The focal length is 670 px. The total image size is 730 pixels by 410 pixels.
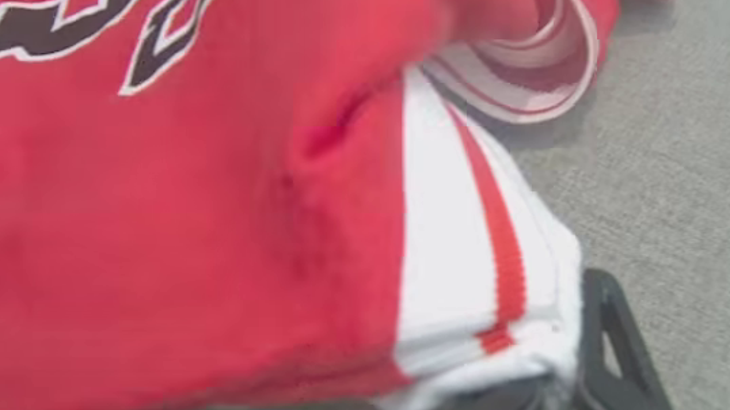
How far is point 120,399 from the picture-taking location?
108 millimetres

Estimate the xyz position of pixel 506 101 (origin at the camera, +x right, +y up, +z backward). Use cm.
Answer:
(3.4, 2.6, -16.4)

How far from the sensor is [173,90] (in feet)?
0.476

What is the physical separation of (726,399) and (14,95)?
16.4cm

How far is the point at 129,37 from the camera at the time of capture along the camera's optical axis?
6.74 inches

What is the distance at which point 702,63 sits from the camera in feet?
0.656

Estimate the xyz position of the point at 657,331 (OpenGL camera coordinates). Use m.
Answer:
(0.061, -0.027, -0.133)

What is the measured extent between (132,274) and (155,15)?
7.2cm

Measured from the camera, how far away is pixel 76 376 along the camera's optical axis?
0.371 ft

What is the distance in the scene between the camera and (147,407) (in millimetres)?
106

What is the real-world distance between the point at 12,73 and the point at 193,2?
0.049m

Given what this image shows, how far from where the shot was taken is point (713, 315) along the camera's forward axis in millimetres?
135

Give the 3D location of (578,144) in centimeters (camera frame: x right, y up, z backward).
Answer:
(5.6, 1.6, -17.2)

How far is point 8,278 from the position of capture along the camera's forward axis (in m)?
0.131

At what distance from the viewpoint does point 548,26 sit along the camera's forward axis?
0.524ft
